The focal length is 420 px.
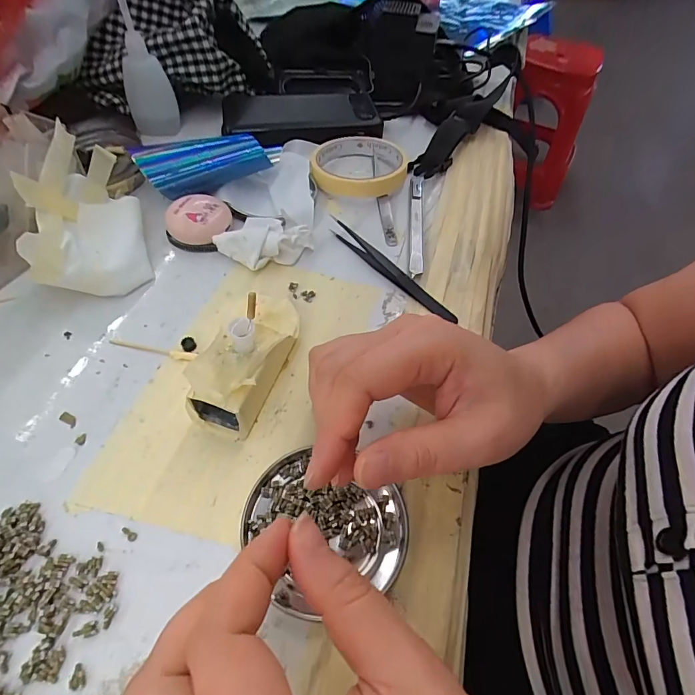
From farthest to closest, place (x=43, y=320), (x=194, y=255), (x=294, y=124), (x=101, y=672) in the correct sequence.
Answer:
(x=294, y=124), (x=194, y=255), (x=43, y=320), (x=101, y=672)

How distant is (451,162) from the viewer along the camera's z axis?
41.0cm

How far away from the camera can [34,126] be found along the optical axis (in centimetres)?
29.9

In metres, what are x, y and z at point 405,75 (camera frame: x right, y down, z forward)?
(0.073, -0.341, 0.526)

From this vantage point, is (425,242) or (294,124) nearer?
(425,242)

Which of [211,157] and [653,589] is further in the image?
[211,157]

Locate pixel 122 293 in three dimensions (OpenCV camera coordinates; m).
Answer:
(-0.156, -0.038, 0.291)

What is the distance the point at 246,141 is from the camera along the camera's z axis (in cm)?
33.4

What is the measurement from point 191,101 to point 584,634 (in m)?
0.561

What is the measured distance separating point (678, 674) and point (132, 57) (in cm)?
55.3

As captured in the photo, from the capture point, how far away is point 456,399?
0.591ft

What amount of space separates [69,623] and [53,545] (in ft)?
0.120

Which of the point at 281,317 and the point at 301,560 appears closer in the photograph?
the point at 301,560

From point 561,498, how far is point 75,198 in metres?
0.414

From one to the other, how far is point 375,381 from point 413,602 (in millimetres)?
112

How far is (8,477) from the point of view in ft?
0.711

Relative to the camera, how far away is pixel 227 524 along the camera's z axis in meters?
0.210

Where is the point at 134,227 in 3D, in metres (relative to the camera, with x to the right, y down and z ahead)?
(-0.163, -0.091, 0.320)

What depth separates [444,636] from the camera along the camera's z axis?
0.615 feet

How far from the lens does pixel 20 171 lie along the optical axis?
0.910 feet

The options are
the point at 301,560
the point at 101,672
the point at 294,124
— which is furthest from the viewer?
the point at 294,124

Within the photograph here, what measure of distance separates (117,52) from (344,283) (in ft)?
1.100

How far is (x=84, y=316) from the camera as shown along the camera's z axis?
28.0 cm
